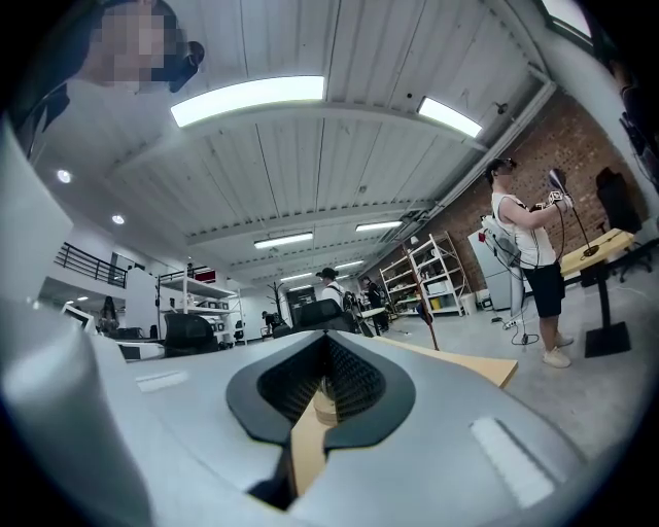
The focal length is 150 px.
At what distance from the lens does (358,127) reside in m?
1.252

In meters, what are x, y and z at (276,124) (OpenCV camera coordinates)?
(-0.486, -1.214, 1.051)

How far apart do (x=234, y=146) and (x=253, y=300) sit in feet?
13.783

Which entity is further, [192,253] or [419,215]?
[419,215]

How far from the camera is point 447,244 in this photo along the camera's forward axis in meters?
2.934

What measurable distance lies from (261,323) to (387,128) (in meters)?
5.156

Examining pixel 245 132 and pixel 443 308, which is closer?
pixel 245 132

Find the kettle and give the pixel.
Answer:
(323, 400)

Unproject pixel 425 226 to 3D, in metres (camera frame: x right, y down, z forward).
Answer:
(2.326, -0.883, 3.471)

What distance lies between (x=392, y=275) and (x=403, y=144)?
348.8cm

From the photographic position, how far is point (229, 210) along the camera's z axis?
74.04 inches

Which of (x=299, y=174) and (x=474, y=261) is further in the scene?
(x=474, y=261)

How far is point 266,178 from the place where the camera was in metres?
1.601

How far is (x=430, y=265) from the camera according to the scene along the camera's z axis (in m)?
3.304

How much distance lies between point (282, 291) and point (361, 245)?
2.614 meters

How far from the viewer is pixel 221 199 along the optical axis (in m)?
1.652

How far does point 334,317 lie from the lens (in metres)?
1.012

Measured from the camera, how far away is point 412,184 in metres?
2.317
